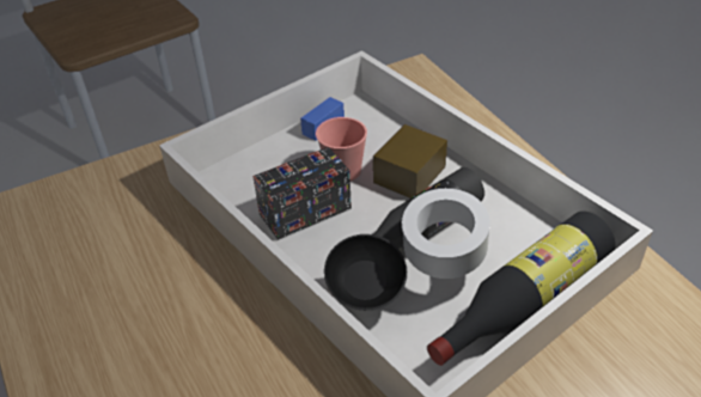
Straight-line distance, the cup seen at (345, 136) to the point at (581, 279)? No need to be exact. I get 45 cm.
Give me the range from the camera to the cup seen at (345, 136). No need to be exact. Its depth is about 118 cm.
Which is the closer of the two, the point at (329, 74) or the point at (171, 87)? The point at (329, 74) is closer to the camera.
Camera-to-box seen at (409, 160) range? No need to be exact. 111 cm from the camera.
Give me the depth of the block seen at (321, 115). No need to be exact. 124 cm or so.
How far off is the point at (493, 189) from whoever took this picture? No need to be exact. Close to 114 cm.
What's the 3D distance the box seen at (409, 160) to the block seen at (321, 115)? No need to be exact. It's about 20 cm.
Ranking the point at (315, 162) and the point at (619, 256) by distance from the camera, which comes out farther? Farther: the point at (315, 162)
